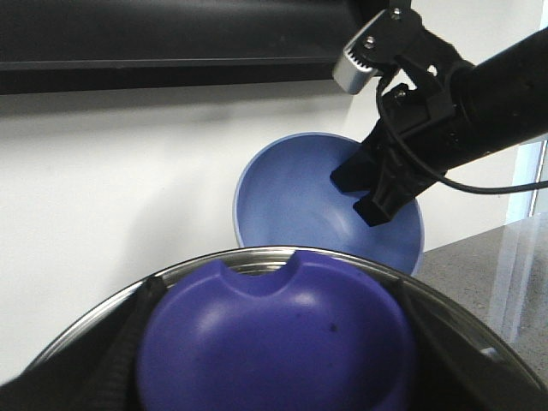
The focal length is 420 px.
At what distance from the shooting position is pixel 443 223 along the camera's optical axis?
0.72 metres

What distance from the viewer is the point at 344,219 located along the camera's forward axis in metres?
0.36

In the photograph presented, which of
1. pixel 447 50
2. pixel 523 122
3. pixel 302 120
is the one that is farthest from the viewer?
pixel 302 120

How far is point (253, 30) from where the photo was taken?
405mm

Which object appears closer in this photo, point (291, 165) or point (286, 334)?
point (286, 334)

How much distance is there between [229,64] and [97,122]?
139 mm

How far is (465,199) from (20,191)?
65.5cm

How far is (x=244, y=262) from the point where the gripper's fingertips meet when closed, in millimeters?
51

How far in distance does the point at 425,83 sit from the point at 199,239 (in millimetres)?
318

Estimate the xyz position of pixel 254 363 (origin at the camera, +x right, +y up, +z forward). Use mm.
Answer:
(-5, -41, 100)

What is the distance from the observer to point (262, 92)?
48.3 centimetres

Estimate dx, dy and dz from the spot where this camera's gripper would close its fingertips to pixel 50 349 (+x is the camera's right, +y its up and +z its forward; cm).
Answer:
(-7.3, -2.0, 2.3)

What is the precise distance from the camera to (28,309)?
0.42 meters

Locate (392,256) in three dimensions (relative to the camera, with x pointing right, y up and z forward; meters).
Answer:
(0.095, -0.055, 0.339)

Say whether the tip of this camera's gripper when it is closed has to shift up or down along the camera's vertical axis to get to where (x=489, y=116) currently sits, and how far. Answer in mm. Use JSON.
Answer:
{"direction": "up", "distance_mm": 76}

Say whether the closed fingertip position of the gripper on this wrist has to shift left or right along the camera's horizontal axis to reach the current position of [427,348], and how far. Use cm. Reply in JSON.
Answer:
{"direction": "right", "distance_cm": 2.9}

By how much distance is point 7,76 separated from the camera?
0.984 ft

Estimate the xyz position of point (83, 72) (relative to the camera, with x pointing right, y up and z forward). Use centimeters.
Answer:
(-14.5, 8.8, 32.3)

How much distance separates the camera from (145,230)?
45.7cm

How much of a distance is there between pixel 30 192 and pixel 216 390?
1.198 ft

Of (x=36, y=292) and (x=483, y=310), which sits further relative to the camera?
(x=483, y=310)

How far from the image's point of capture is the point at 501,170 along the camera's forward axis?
76.0cm

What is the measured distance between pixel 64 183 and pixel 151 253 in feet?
0.39

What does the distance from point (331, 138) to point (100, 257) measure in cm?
27.2

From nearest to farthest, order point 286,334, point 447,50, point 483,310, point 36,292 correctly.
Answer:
1. point 286,334
2. point 447,50
3. point 36,292
4. point 483,310

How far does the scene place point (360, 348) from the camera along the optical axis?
0.10 metres

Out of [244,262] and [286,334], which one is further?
[244,262]
